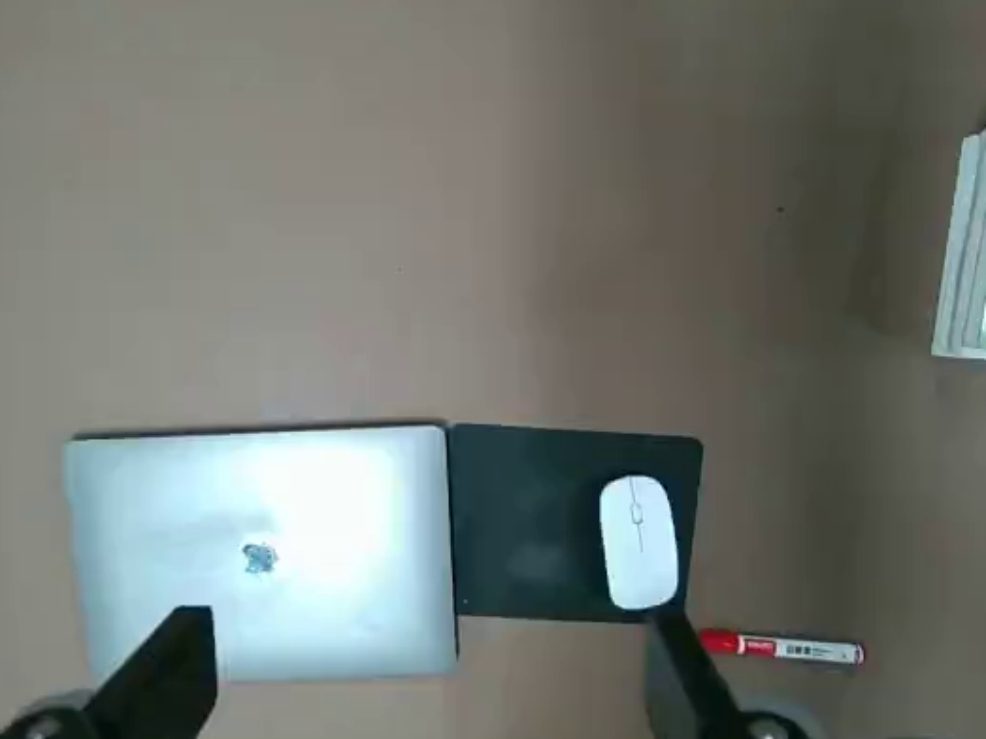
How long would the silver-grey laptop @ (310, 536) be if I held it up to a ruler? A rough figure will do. about 30 centimetres
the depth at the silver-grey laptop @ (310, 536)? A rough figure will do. about 59 centimetres
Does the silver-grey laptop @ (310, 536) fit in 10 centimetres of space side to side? nope
